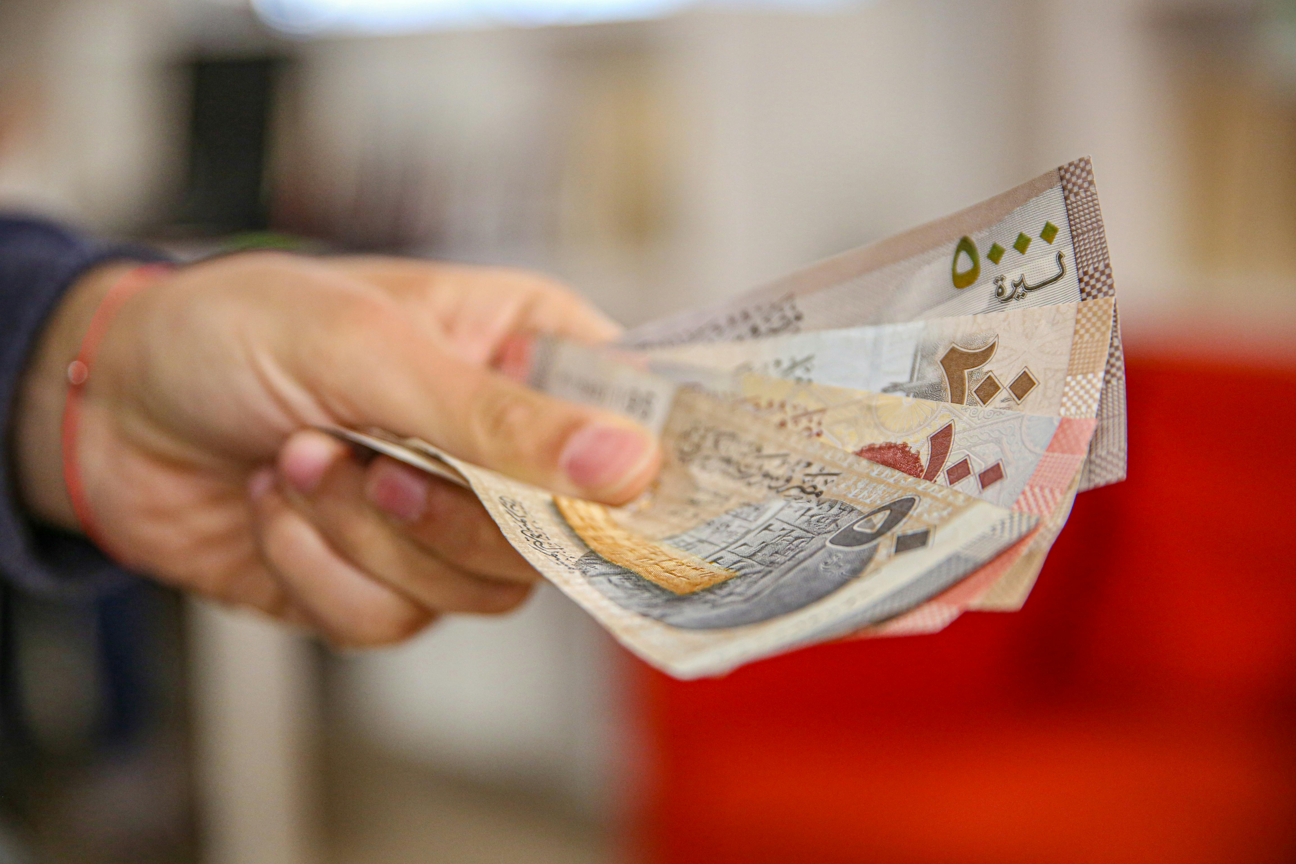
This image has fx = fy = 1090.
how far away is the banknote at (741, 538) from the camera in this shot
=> It's about 8.6 in away.
